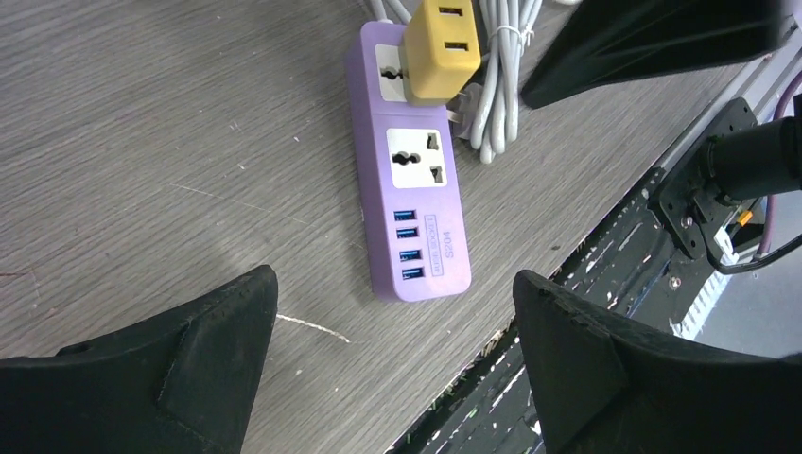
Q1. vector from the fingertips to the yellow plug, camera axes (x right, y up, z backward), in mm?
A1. (21, 100, -41)

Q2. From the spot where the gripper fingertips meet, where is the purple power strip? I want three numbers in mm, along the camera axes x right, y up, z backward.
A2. (3, 70, -77)

